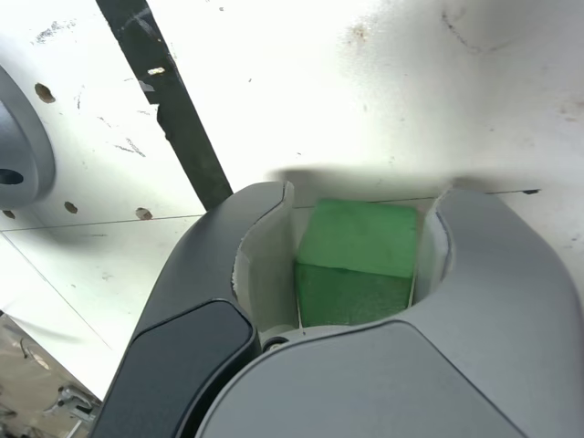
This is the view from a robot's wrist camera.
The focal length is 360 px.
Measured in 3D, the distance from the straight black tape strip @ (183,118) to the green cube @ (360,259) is 92 mm.
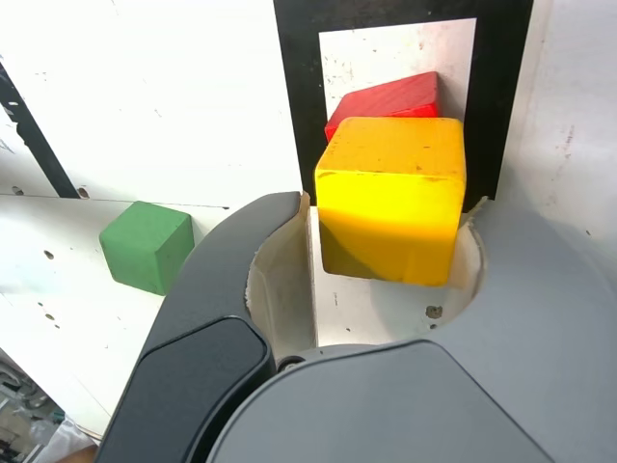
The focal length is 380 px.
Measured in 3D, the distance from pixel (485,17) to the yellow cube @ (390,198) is 92 mm.
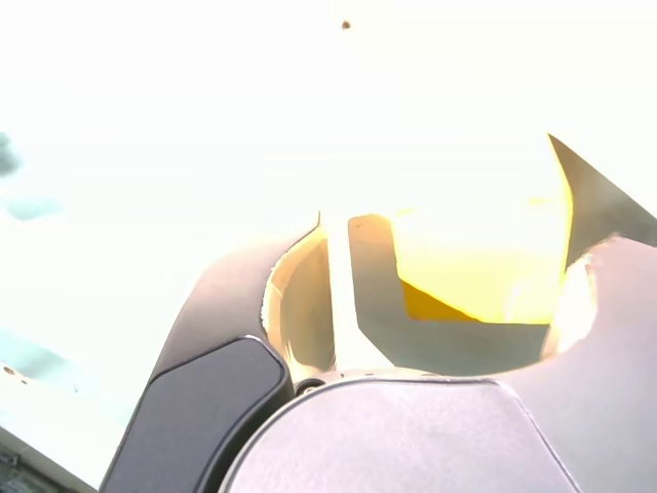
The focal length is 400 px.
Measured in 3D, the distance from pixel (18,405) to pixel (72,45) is 392 mm.
